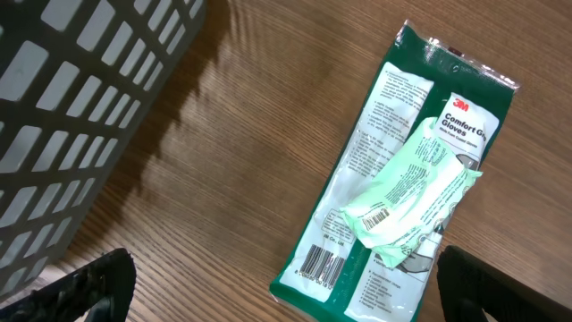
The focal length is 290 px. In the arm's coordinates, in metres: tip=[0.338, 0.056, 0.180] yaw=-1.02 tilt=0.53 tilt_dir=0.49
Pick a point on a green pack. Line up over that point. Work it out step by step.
Green pack: at (334, 282)
Spot straight below the gripper: (279, 210)
Offset right in the picture ~ 0.052 m
Offset up in the picture ~ -0.065 m
Picture right, in the arm's axes = (cos(yaw), sin(yaw)) = (cos(-1.02), sin(-1.02)) = (0.523, -0.852)
Picture up, in the arm's axes = (-sin(yaw), cos(yaw)) = (0.852, 0.523)
Move = offset right * picture right + offset up * picture up = 0.052 * (0.523, -0.852) + (-0.065) * (0.852, 0.523) = (-0.028, -0.078) m
Goal = tip + move = (0.338, 0.056) + (-0.028, -0.078) = (0.310, -0.022) m
Distance to move = sqrt((-0.028)**2 + (-0.078)**2) = 0.083 m
Already lined up (within 0.02 m)? 0.083 >= 0.02, so no
